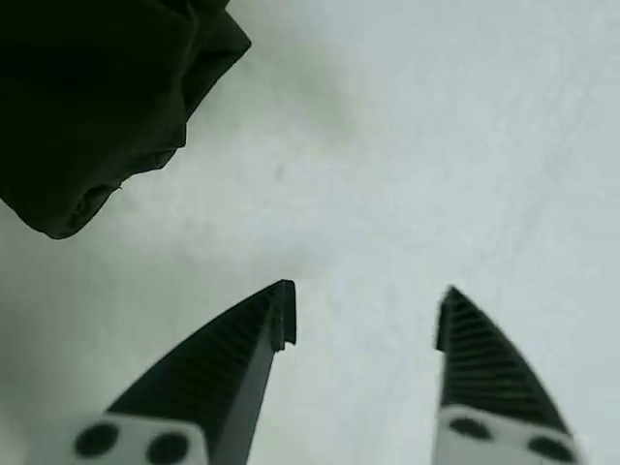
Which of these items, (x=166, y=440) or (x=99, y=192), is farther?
(x=99, y=192)

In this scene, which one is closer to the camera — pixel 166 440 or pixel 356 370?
pixel 166 440

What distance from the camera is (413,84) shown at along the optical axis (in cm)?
15.4

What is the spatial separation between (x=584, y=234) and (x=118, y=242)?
19.1cm

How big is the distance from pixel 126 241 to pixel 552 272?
17.9 centimetres

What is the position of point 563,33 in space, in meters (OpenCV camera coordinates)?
(0.086, -0.064, 0.146)

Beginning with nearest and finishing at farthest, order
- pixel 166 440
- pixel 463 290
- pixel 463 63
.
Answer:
1. pixel 166 440
2. pixel 463 63
3. pixel 463 290

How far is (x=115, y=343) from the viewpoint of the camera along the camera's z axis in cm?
21.1

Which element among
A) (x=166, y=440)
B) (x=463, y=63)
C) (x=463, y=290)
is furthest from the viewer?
(x=463, y=290)

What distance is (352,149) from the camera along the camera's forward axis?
6.50 inches

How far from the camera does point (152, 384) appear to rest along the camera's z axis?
8.9cm

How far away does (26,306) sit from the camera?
0.205 m

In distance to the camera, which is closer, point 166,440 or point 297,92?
point 166,440

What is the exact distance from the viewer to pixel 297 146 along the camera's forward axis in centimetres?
16.6

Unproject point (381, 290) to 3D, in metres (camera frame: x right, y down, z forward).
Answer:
(0.033, 0.028, 0.191)

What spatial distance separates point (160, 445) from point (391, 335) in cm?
14.5

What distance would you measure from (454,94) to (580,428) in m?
0.184

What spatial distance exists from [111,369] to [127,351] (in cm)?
1.6

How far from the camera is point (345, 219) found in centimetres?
17.8

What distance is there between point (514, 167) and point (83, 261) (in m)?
0.181

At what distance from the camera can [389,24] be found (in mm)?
147

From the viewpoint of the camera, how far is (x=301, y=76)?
0.507 ft

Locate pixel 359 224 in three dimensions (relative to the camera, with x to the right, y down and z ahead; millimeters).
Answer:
(22, -1, 178)
